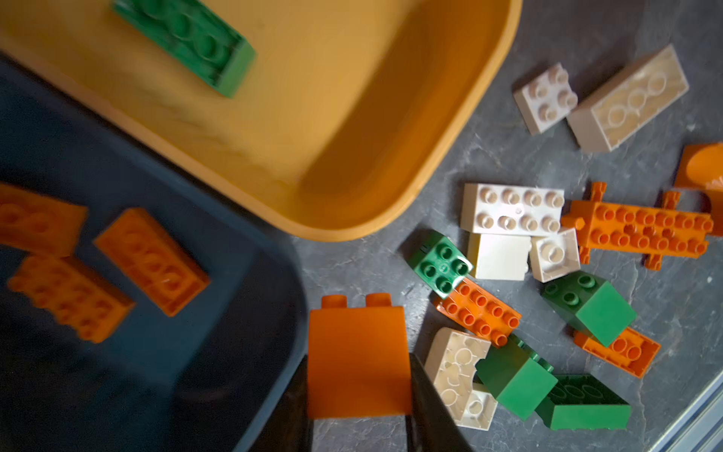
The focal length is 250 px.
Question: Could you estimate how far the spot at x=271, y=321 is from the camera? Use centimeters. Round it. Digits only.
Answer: 19

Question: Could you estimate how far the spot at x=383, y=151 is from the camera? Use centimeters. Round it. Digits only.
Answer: 18

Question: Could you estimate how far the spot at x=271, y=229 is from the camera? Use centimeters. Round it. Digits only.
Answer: 13

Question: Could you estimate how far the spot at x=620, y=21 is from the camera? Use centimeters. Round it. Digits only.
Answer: 18

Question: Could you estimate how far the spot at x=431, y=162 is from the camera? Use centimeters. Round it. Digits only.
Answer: 12

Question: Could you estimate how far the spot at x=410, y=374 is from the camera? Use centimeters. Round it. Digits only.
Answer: 8

